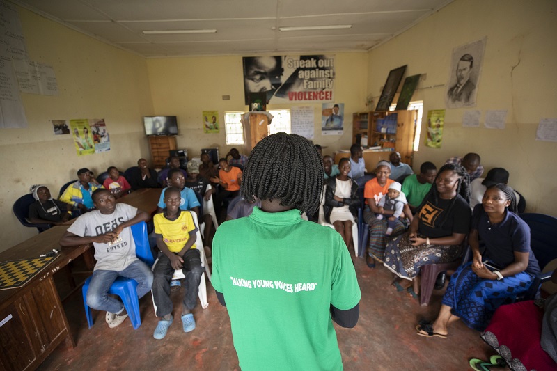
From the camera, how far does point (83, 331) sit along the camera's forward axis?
7.44 feet

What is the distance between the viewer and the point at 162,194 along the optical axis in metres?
2.97

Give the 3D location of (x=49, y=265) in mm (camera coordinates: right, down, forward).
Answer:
(-1714, 598, 1881)

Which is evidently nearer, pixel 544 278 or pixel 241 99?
pixel 544 278

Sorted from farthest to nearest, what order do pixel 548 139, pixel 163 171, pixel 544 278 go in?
1. pixel 163 171
2. pixel 548 139
3. pixel 544 278

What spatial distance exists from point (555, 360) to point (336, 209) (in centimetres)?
230

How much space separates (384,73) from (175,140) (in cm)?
558

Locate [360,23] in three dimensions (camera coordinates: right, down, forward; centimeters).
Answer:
(148, -293, 454)

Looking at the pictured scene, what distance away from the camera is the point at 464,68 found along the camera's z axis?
11.5 feet

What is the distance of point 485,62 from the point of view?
3182mm

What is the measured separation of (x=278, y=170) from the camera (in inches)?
29.6

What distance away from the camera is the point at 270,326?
78cm

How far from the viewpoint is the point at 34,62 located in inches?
140

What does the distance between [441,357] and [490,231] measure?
3.42 feet

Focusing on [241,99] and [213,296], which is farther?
[241,99]

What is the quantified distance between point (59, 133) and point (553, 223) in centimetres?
611

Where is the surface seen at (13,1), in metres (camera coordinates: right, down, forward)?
(-3.47, -2.40, 3.29)

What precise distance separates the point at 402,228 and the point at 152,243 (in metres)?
2.89

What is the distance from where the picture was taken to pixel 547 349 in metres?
1.41

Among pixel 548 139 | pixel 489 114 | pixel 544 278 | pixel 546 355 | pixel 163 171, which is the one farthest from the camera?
pixel 163 171

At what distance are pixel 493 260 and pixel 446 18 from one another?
12.0 feet

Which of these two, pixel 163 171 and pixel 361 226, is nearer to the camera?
pixel 361 226

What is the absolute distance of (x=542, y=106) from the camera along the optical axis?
8.41 ft
